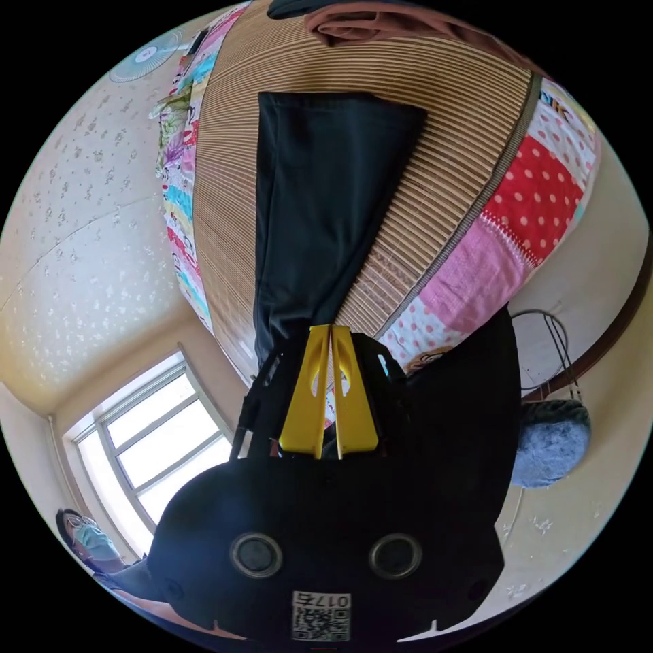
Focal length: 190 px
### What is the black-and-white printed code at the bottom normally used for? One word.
Scanning

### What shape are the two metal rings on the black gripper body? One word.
Round

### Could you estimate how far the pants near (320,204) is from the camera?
Roughly 15 centimetres

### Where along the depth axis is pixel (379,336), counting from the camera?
Roughly 19 centimetres

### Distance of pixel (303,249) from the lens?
Roughly 19 centimetres

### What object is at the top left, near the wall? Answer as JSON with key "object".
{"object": "fan"}

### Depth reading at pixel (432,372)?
Roughly 17 centimetres

